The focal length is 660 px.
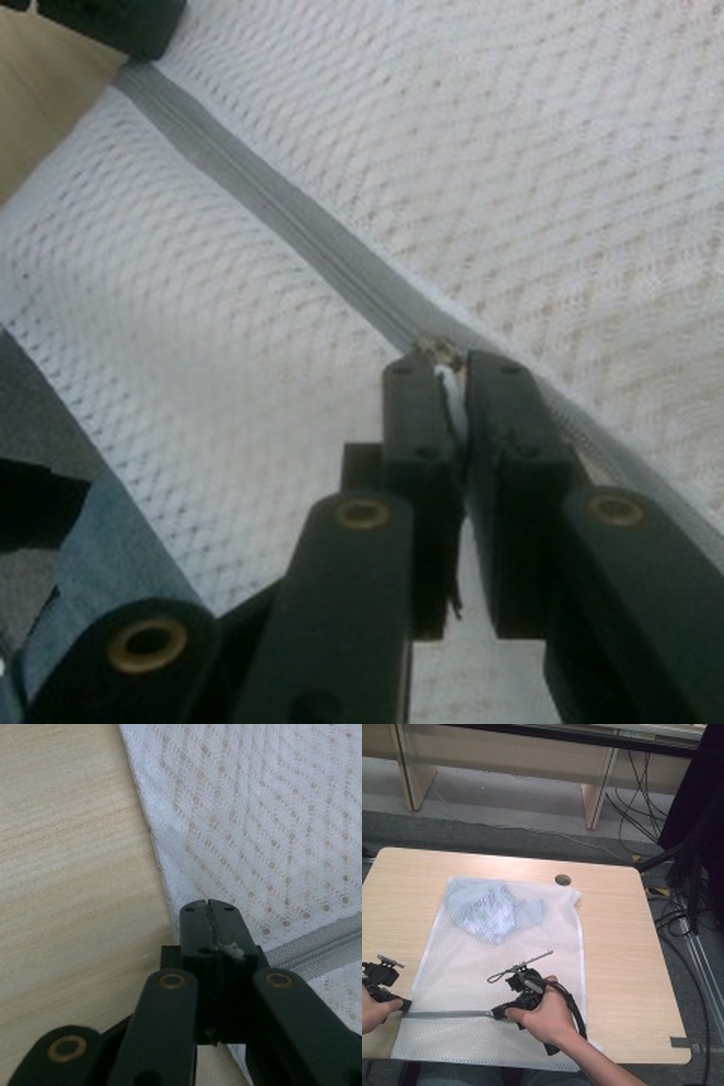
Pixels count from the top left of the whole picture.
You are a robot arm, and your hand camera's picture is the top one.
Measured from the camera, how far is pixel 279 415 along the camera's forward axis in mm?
181

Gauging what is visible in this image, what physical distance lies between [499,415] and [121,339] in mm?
154

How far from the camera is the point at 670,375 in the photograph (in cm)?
14.0

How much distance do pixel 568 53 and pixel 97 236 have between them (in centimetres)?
15.2

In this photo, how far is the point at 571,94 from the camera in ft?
0.528

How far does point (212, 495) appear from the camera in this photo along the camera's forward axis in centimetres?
18.5

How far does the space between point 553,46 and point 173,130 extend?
0.122 meters

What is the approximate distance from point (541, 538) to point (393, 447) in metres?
0.020

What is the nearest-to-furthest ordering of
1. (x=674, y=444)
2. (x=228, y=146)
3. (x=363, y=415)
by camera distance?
(x=674, y=444) → (x=363, y=415) → (x=228, y=146)

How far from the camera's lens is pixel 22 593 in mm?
1060

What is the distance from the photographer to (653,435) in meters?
0.140

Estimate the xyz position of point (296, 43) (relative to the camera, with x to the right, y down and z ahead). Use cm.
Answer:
(-2.0, -9.8, 20.2)

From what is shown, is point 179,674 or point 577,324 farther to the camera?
point 577,324

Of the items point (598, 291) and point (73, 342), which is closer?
point (598, 291)

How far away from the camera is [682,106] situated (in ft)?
0.486

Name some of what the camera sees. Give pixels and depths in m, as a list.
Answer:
- grey zipper (267, 212): 0.195 m

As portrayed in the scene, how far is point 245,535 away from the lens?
0.584 ft

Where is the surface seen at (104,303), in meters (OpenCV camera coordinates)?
(-0.082, -0.019, 0.212)
